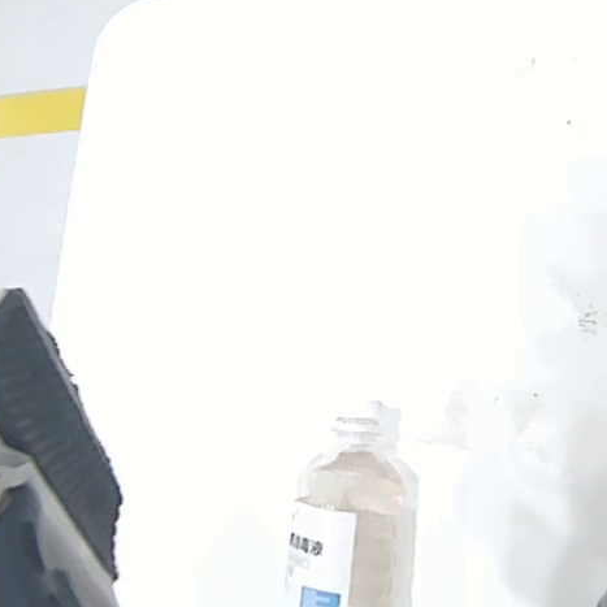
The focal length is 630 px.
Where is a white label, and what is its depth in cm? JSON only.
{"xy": [319, 537], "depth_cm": 35.3}
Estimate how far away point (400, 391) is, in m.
0.421
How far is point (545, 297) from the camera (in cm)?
41.2
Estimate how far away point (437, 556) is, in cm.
39.5
